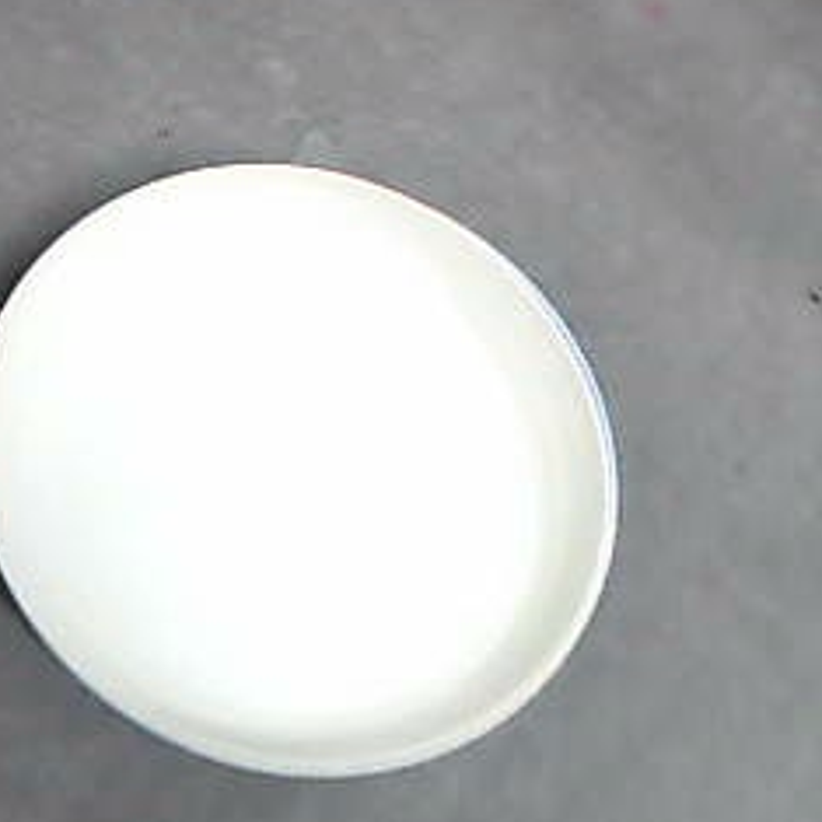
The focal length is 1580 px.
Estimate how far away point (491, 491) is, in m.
0.528
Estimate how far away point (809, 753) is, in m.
0.537
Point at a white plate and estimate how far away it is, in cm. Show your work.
Location: (292, 466)
Edge pixels: (159, 736), (425, 204)
Size in pixels = √((425 - 159)² + (736 - 204)²) = 595 px
Physical size ≈ 19.7 cm
Distance = focal length · physical size / size in pixels = 1580 · 19.7 / 595 = 52.3 cm
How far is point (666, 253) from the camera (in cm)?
59.5
